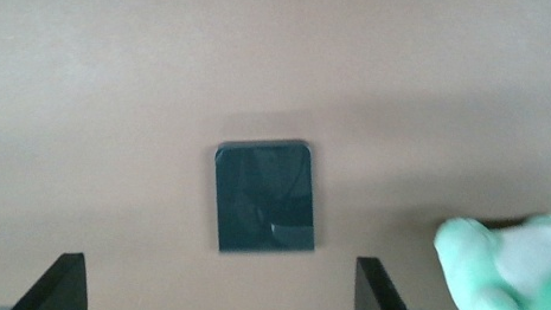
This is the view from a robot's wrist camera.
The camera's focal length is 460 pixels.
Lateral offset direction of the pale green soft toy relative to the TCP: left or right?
Right, as far as I can tell.
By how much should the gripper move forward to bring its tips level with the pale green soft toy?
I'd say 0.065 m.
